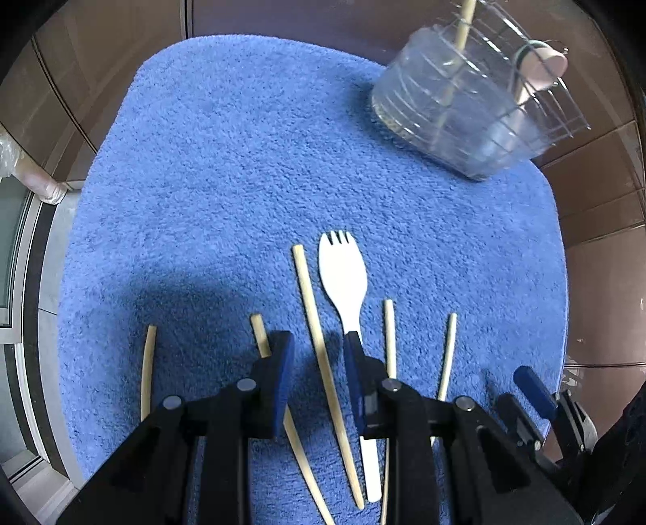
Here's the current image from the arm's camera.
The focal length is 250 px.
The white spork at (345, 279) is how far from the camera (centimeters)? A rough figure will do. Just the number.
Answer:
14
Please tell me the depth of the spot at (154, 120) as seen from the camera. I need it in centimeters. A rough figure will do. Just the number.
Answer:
12
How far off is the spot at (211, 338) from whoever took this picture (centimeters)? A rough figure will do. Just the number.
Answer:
12
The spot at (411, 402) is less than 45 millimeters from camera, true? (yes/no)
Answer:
no
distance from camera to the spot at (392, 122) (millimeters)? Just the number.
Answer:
155
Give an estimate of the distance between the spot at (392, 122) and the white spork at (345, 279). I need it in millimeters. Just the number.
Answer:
123
